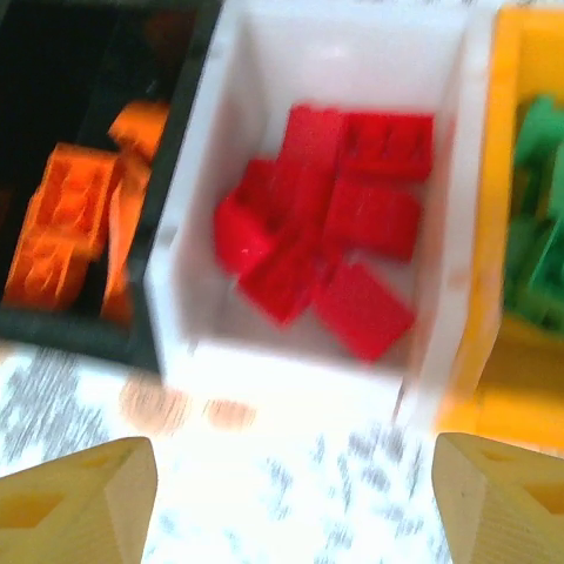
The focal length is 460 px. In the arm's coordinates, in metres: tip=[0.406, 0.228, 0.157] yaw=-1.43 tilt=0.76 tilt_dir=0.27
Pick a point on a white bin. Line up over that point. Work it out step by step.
White bin: at (344, 53)
Where the gripper would land: (328, 441)
Error right in the image ≈ 0.019 m
Error up in the image ≈ 0.178 m
Image right, in the arm's axes = (cos(yaw), sin(yaw)) = (cos(-1.43), sin(-1.43)) = (0.140, -0.990)
Image up, in the arm's axes = (-sin(yaw), cos(yaw)) = (0.990, 0.140)
Move = error right × image right + error up × image up = 0.019 × (0.140, -0.990) + 0.178 × (0.990, 0.140) = (0.179, 0.006) m
Target = tip + move = (0.406, 0.228) + (0.179, 0.006) = (0.585, 0.234) m
Length of the move = √(0.179² + 0.006²) = 0.179 m
Lined up already (within 0.02 m)? 0.179 ≥ 0.02, so no
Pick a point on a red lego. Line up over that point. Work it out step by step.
Red lego: at (354, 304)
Where the gripper would land: (328, 441)
Error right in the image ≈ 0.015 m
Error up in the image ≈ 0.059 m
Image right, in the arm's axes = (cos(yaw), sin(yaw)) = (cos(-1.43), sin(-1.43)) = (0.140, -0.990)
Image up, in the arm's axes = (-sin(yaw), cos(yaw)) = (0.990, 0.140)
Move = error right × image right + error up × image up = 0.015 × (0.140, -0.990) + 0.059 × (0.990, 0.140) = (0.061, -0.007) m
Target = tip + move = (0.406, 0.228) + (0.061, -0.007) = (0.467, 0.221) m
Length of the move = √(0.061² + (-0.007)²) = 0.061 m
Lined up already (within 0.02 m)? 0.061 ≥ 0.02, so no
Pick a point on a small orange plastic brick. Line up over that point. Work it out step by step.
Small orange plastic brick: at (138, 128)
Where the gripper would land: (328, 441)
Error right in the image ≈ -0.096 m
Error up in the image ≈ 0.165 m
Image right, in the arm's axes = (cos(yaw), sin(yaw)) = (cos(-1.43), sin(-1.43)) = (0.140, -0.990)
Image up, in the arm's axes = (-sin(yaw), cos(yaw)) = (0.990, 0.140)
Move = error right × image right + error up × image up = -0.096 × (0.140, -0.990) + 0.165 × (0.990, 0.140) = (0.150, 0.118) m
Target = tip + move = (0.406, 0.228) + (0.150, 0.118) = (0.556, 0.346) m
Length of the move = √(0.150² + 0.118²) = 0.191 m
Lined up already (within 0.02 m)? 0.191 ≥ 0.02, so no
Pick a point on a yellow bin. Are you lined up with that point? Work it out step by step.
Yellow bin: at (550, 58)
Where the gripper would land: (328, 441)
Error right in the image ≈ 0.108 m
Error up in the image ≈ 0.157 m
Image right, in the arm's axes = (cos(yaw), sin(yaw)) = (cos(-1.43), sin(-1.43)) = (0.140, -0.990)
Image up, in the arm's axes = (-sin(yaw), cos(yaw)) = (0.990, 0.140)
Move = error right × image right + error up × image up = 0.108 × (0.140, -0.990) + 0.157 × (0.990, 0.140) = (0.171, -0.085) m
Target = tip + move = (0.406, 0.228) + (0.171, -0.085) = (0.577, 0.143) m
Length of the move = √(0.171² + (-0.085)²) = 0.191 m
Lined up (within 0.02 m)? 0.191 ≥ 0.02, so no
